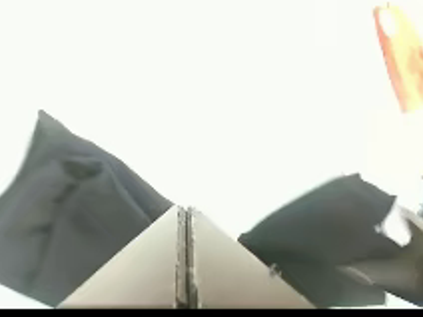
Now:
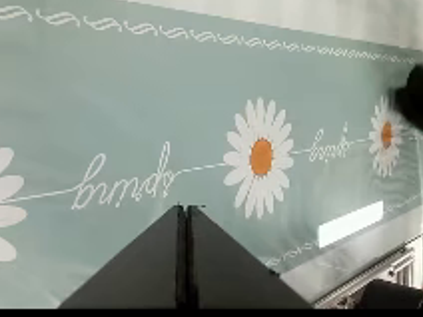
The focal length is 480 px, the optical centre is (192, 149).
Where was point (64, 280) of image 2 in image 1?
out of view
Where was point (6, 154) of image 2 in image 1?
out of view
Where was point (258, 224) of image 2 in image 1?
out of view
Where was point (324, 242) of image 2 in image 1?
out of view
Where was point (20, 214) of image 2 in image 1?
out of view
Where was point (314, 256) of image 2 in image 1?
out of view
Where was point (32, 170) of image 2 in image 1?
out of view
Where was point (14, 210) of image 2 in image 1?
out of view
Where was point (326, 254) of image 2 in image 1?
out of view
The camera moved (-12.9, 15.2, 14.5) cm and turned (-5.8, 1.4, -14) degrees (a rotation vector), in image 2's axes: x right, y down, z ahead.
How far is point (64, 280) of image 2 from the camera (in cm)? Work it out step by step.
In image 1: out of view, so can't triangulate
Depth by eye ~ 32.4 cm
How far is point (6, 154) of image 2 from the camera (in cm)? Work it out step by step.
In image 1: out of view, so can't triangulate
Depth by eye ~ 29.1 cm
